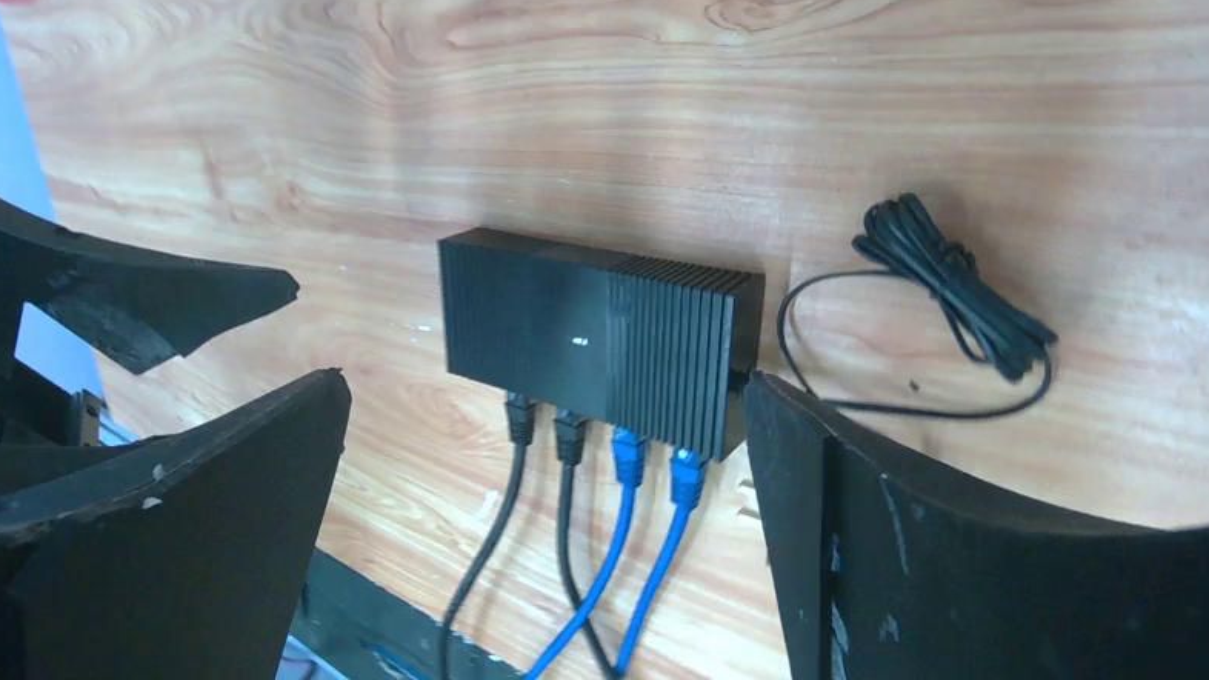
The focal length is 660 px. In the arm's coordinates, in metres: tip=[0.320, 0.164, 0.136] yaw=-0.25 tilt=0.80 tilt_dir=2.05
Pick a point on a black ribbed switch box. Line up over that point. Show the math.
Black ribbed switch box: at (608, 333)
Going straight down, the gripper lands at: (713, 285)
Gap right in the image ≈ -0.039 m
Gap up in the image ≈ -0.023 m
Image right, in the arm's axes = (cos(yaw), sin(yaw)) = (cos(-0.25), sin(-0.25)) = (0.969, -0.247)
Image up, in the arm's axes = (-sin(yaw), cos(yaw)) = (0.247, 0.969)
Move = gap right × image right + gap up × image up = -0.039 × (0.969, -0.247) + (-0.023) × (0.247, 0.969) = (-0.043, -0.013) m
Target = tip + move = (0.320, 0.164) + (-0.043, -0.013) = (0.277, 0.151) m
Distance to move = √((-0.043)² + (-0.013)²) = 0.045 m
Lined up before moving (within 0.02 m)? 0.045 ≥ 0.02, so no
